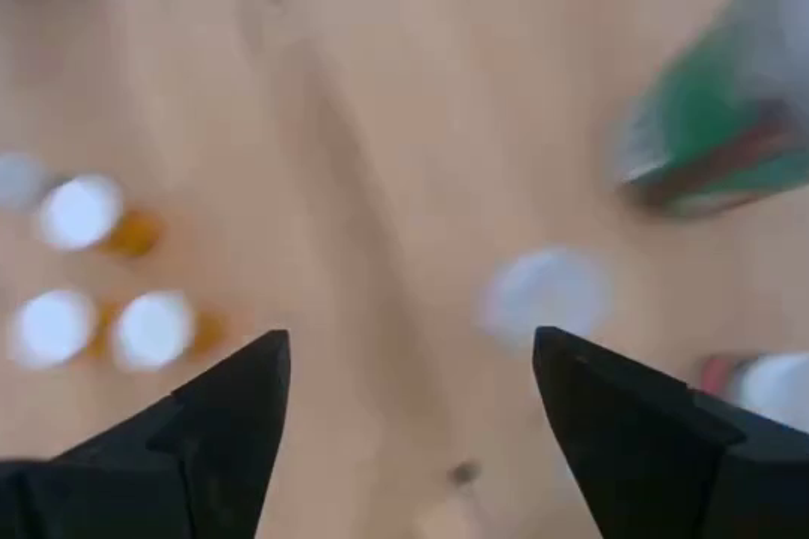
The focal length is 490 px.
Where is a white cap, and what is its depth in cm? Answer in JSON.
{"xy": [80, 214], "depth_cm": 25.5}
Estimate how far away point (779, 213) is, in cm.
36.0
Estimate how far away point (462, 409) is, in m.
0.350
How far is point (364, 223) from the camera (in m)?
0.375
